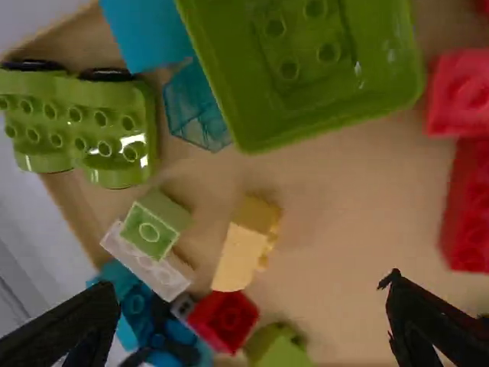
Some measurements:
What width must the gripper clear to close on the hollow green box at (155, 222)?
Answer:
My estimate is 0.032 m.
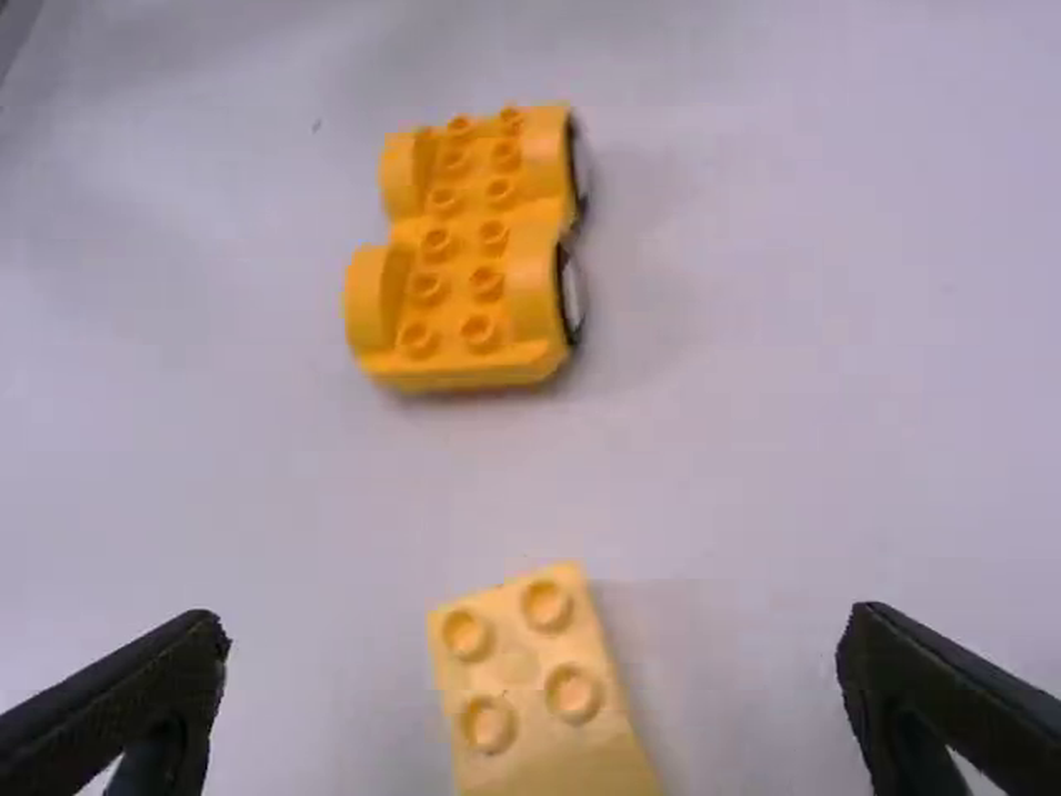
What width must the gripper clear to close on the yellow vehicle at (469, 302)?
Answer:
My estimate is 0.057 m.
